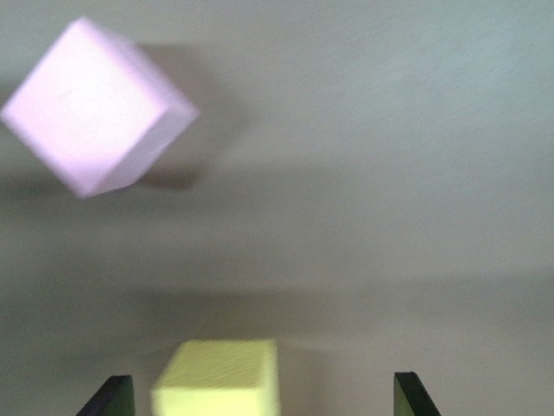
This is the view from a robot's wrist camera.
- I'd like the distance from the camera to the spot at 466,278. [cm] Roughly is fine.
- 28 centimeters
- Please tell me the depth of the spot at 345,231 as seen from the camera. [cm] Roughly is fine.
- 28 centimeters
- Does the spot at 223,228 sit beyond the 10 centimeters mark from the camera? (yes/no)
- yes
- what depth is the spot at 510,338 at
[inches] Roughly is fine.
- 11 inches
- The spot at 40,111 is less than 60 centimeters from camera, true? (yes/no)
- yes
